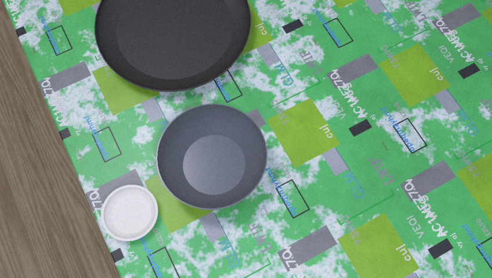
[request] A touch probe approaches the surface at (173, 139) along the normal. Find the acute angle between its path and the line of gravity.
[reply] 56 deg
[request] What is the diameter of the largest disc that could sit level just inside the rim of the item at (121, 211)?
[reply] 0.060m
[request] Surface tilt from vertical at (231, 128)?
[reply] 41 deg
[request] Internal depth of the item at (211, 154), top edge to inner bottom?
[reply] 0.039m
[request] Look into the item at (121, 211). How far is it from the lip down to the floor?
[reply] 0.009m
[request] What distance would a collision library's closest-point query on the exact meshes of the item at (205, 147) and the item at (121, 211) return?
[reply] 0.027m
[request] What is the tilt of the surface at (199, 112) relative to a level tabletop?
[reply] 69 deg
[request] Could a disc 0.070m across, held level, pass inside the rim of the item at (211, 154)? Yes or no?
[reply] Yes
